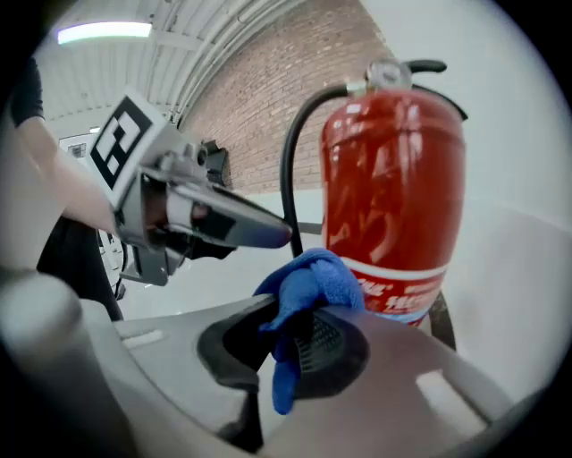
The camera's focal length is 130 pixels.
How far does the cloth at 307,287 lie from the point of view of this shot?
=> Its depth is about 9.0 cm.
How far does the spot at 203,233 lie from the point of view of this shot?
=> Its depth is about 9.2 cm.
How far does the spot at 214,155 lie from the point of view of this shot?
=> Its depth is about 146.5 cm.
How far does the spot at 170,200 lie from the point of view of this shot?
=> Its depth is about 7.6 cm.
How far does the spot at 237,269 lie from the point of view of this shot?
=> Its depth is about 64.7 cm.
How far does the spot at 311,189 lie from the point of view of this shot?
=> Its depth is about 101.7 cm.
